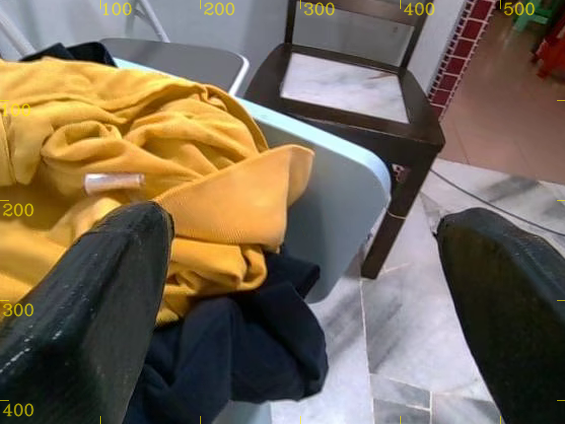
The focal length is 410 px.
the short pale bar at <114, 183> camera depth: 9 inches
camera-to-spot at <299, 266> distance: 11 inches
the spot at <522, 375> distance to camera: 3 inches
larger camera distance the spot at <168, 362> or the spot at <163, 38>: the spot at <163, 38>
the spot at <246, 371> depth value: 9 inches
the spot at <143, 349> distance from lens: 3 inches
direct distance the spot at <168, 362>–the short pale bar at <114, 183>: 4 inches
